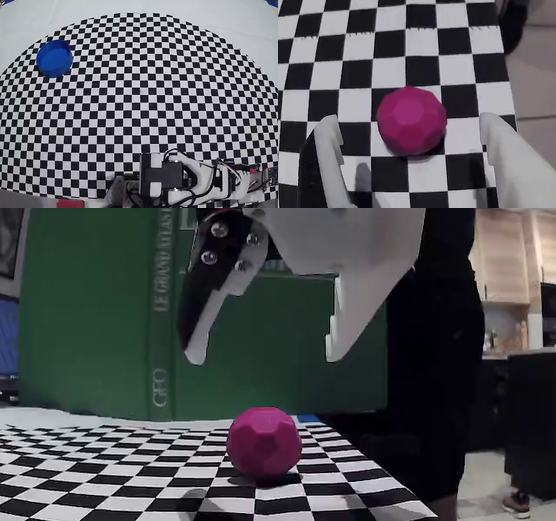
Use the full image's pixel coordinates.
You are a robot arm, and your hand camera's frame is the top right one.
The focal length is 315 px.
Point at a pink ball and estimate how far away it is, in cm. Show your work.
Position in the image: (412, 119)
Endpoints: (396, 89), (428, 152)
Span in pixels = √((428 - 396)² + (152 - 89)²) = 71 px
True span ≈ 3.3 cm
Distance = focal length × true span / span in pixels = 315 × 3.3 / 71 = 14.6 cm
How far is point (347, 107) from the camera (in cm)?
16.9
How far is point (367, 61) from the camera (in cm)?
18.3
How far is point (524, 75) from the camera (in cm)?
83.1
